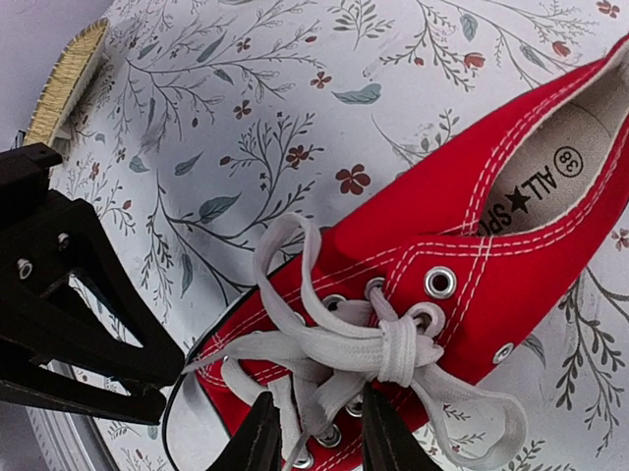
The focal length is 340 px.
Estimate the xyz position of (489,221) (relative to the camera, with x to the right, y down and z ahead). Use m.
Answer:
(0.064, -0.004, 0.112)

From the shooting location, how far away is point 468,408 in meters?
0.119

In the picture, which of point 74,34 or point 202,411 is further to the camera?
point 74,34

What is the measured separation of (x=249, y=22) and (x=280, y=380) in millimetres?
248

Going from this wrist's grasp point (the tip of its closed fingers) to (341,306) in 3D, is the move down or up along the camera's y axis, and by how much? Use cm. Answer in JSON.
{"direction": "up", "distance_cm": 2.9}

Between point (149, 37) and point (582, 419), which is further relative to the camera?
point (149, 37)

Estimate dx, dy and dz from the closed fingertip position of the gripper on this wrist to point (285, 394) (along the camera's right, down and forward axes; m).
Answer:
(-0.012, 0.005, 0.015)

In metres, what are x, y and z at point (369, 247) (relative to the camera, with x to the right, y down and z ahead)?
(0.016, 0.004, 0.103)

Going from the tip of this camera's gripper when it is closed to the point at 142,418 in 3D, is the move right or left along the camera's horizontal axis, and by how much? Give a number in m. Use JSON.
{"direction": "left", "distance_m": 0.069}

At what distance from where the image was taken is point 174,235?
20.3 centimetres

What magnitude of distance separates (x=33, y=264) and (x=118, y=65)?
12.95 inches

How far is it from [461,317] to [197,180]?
0.176 meters

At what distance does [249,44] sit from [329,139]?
11.4cm

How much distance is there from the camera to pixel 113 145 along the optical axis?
262 mm

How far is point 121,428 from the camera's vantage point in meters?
0.194

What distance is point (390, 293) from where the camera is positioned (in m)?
0.098

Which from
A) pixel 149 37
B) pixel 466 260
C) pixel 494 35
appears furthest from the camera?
pixel 149 37

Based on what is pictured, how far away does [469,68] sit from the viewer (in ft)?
0.484

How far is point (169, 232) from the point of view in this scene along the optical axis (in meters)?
0.205

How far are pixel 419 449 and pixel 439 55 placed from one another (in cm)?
17.8

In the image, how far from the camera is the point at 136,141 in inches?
9.67

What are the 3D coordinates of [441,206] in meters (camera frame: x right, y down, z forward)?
(0.036, -0.008, 0.092)

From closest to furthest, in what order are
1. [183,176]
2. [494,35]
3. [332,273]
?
1. [332,273]
2. [494,35]
3. [183,176]

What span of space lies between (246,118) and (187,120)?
0.187ft

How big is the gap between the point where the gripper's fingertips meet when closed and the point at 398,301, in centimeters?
4.0

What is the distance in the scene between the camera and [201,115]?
217 millimetres
